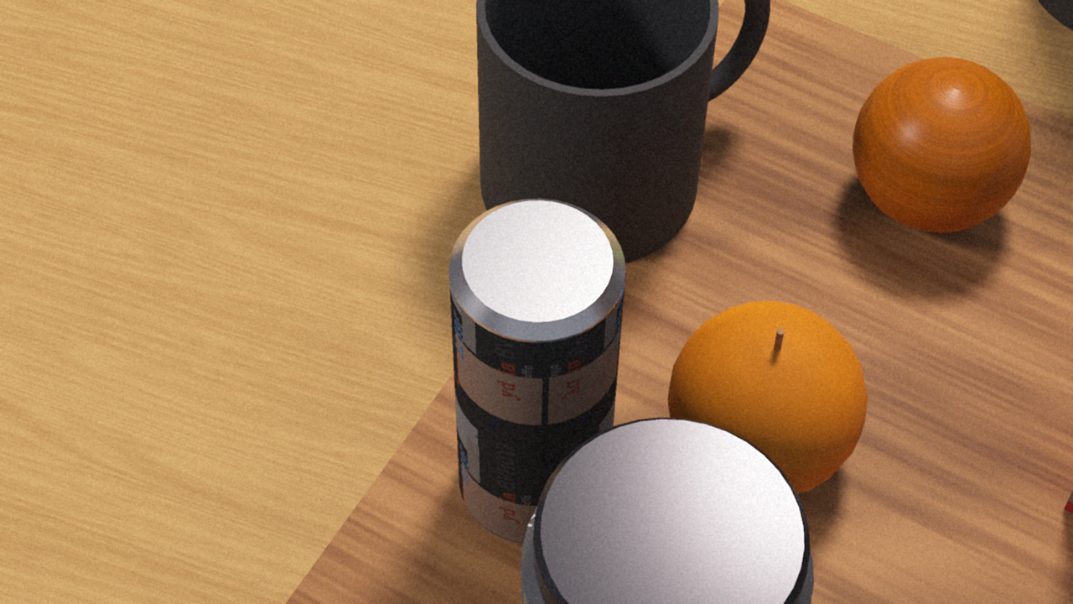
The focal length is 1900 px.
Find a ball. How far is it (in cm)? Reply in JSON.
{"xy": [941, 144], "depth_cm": 69.3}
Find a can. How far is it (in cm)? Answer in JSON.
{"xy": [531, 351], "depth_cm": 55.9}
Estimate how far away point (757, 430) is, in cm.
62.8
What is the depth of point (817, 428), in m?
0.63
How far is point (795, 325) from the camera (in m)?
0.64
